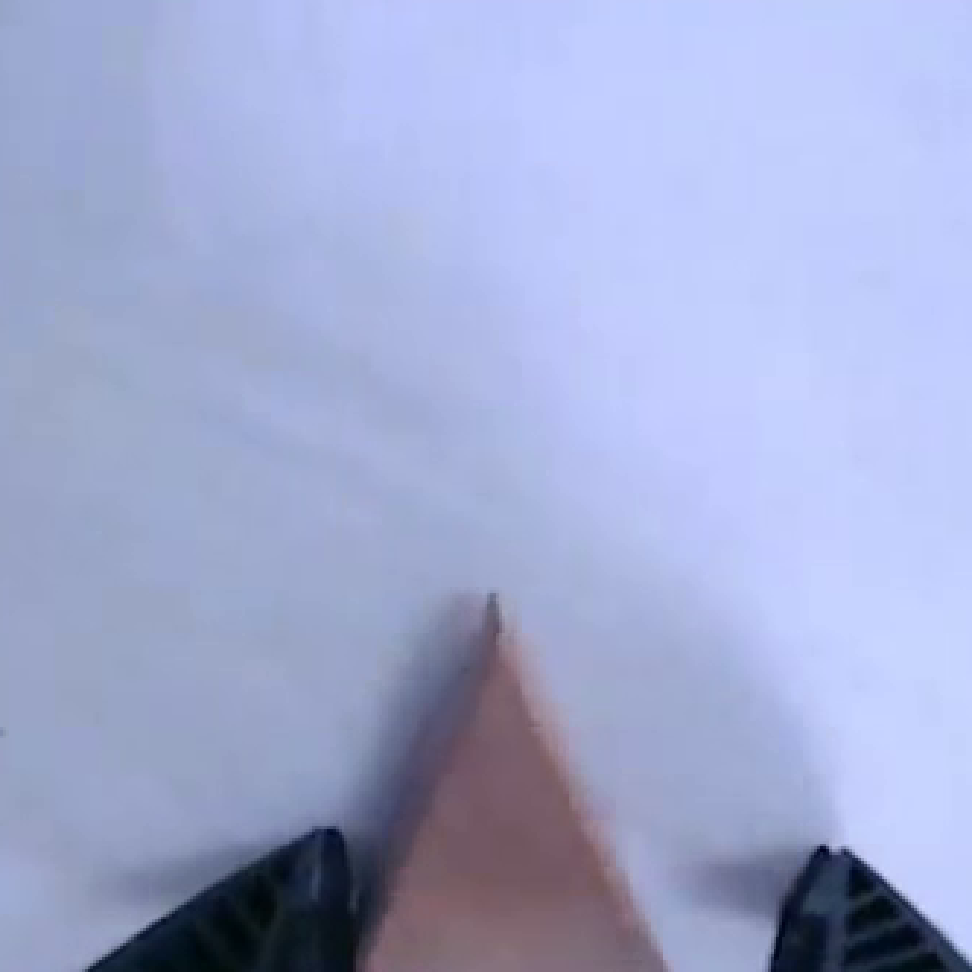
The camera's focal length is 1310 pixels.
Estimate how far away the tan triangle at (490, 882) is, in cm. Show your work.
Physical size: about 2.5 cm
Edge pixels: (364, 941), (599, 832)
Size in pixels = sqrt((599 - 364)^2 + (941 - 832)^2) = 259 px
Depth = focal length * physical size / size in pixels = 1310 * 2.5 / 259 = 12.6 cm
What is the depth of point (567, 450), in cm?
11.1
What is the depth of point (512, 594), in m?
0.116
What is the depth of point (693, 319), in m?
0.107
